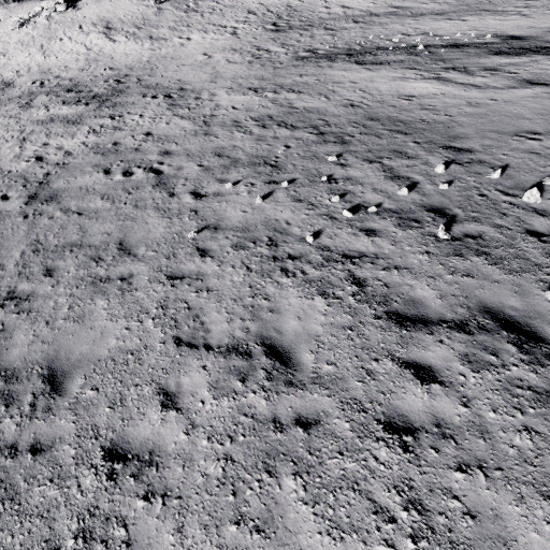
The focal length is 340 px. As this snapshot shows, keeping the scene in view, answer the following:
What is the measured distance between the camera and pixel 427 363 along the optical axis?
5331mm

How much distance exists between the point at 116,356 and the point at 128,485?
2.55 metres

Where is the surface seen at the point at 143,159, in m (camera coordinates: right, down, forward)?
(-5.29, -4.61, 14.71)

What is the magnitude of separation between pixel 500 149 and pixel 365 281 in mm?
7817

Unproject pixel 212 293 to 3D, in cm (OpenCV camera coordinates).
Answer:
(-135, 44, 755)

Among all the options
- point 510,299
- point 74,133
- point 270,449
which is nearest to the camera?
point 270,449

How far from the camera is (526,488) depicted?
3773mm

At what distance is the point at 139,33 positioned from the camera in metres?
39.8

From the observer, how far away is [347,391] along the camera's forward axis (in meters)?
5.18

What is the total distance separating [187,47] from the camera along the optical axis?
35045 mm

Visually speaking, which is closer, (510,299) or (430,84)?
(510,299)

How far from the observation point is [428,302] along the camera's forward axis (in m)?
6.37

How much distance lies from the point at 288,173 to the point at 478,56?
17.7 metres

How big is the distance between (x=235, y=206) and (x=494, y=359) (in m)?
7.80

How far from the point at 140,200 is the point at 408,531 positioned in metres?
11.4

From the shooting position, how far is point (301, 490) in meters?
4.19

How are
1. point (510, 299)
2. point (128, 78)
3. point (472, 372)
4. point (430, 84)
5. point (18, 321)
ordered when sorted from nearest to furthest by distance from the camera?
point (472, 372) < point (510, 299) < point (18, 321) < point (430, 84) < point (128, 78)

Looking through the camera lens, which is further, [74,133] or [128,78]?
[128,78]

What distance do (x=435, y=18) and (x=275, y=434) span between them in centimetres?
4133

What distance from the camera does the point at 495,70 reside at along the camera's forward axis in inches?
716

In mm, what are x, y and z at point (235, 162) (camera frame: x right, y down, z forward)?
(-1400, -4063, 13104)

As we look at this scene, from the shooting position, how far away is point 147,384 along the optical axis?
5.93 m

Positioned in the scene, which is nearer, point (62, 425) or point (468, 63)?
point (62, 425)
